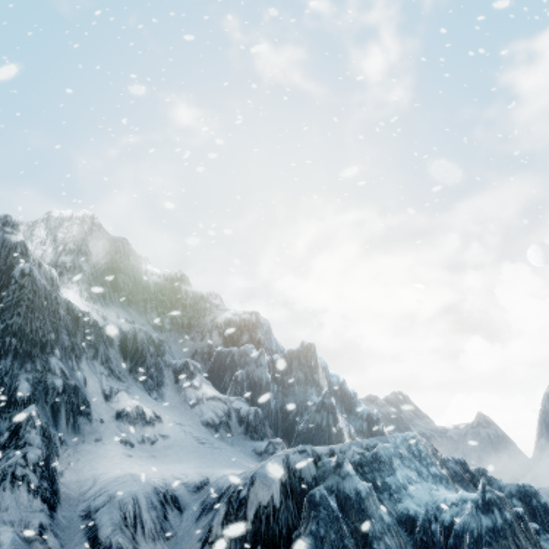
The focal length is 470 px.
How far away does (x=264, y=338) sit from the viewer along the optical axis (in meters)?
34.8

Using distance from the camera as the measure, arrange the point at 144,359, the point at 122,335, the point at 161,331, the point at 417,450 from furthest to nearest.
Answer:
the point at 161,331, the point at 122,335, the point at 144,359, the point at 417,450

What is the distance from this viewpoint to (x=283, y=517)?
11.5 m

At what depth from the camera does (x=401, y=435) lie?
1416cm

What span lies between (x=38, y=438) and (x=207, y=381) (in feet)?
51.7

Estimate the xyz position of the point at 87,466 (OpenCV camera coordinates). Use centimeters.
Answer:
(-632, 671, 1781)

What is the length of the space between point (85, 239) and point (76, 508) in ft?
93.1

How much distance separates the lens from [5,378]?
20.2m

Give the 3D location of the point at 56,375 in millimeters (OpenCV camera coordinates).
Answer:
(-8889, 4245, 21525)

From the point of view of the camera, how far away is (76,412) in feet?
69.0

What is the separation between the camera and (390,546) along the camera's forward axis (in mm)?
10528

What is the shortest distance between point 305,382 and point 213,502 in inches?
740

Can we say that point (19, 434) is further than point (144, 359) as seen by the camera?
No

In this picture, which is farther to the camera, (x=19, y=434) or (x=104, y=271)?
(x=104, y=271)

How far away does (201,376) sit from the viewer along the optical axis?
29898 mm

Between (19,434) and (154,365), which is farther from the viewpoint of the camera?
(154,365)

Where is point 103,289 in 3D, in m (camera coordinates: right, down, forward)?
(-12.15, 1.08, 36.90)

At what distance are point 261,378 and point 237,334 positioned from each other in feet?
20.7

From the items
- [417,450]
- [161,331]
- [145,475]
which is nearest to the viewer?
[417,450]

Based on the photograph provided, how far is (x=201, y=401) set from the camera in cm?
2730

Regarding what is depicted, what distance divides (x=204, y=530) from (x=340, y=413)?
20891mm

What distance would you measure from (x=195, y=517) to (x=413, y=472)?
6.16m

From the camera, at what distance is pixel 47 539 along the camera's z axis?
11.6 metres
